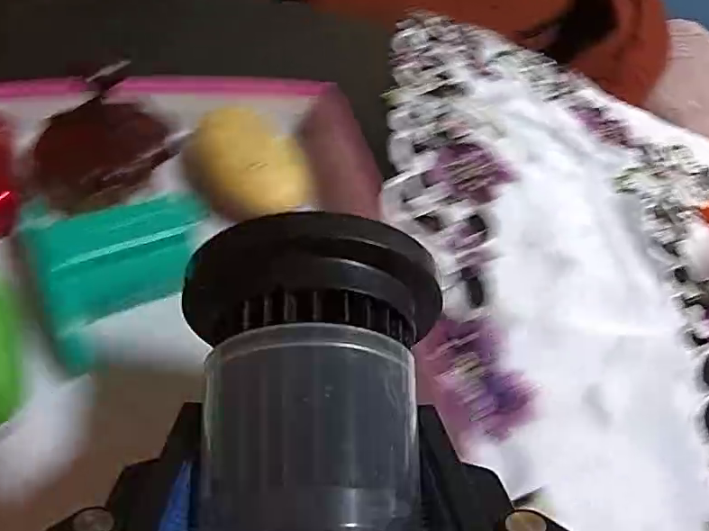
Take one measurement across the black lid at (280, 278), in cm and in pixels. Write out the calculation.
True size ≈ 5.0 cm
Edges: (186, 278), (436, 279)
Size in the image = sqrt((436 - 186)^2 + (279 - 278)^2) = 250 px
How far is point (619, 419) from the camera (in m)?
0.207
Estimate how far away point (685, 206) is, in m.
0.351
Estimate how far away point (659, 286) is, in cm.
27.6
